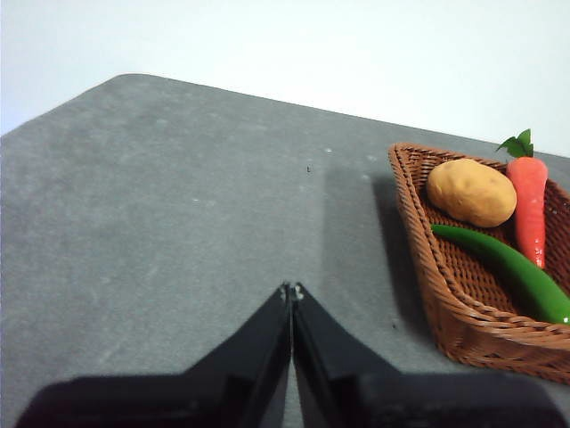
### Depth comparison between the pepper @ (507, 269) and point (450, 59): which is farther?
point (450, 59)

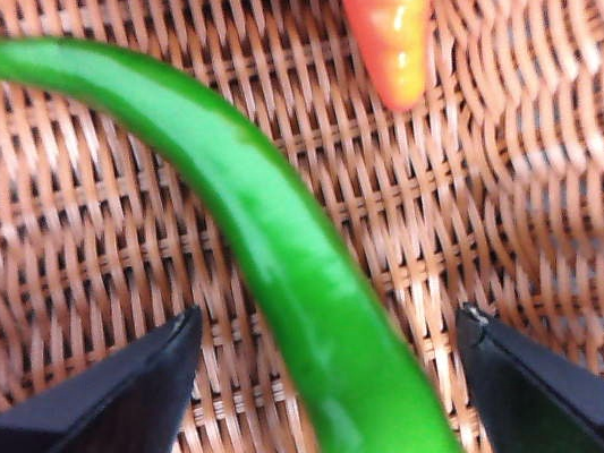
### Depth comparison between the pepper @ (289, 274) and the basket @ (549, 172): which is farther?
the basket

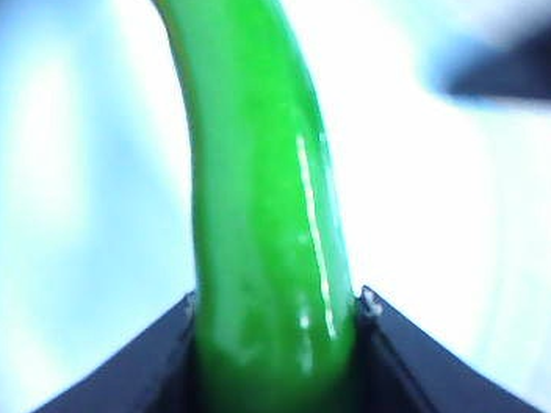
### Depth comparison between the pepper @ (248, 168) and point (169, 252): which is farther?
point (169, 252)

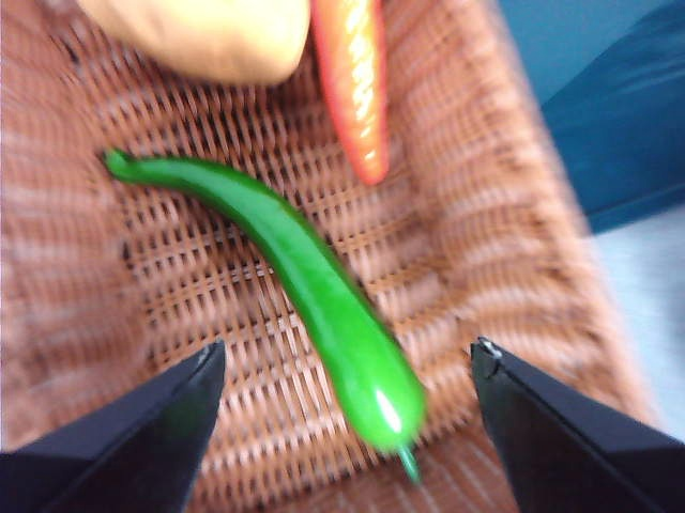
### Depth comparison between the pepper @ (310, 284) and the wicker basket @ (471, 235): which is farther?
the wicker basket

